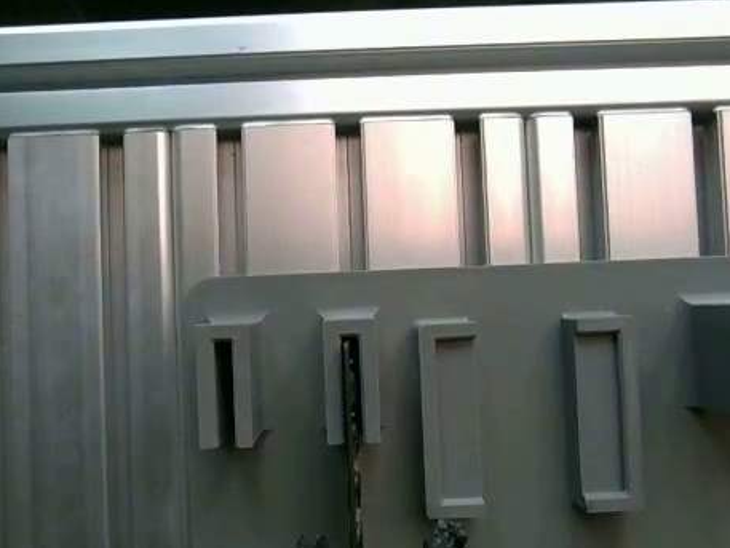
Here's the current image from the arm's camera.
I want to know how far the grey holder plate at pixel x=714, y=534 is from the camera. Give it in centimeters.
20.5cm
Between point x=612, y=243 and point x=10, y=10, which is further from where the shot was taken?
point x=10, y=10
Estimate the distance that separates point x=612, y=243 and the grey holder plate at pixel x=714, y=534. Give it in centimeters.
9.8cm
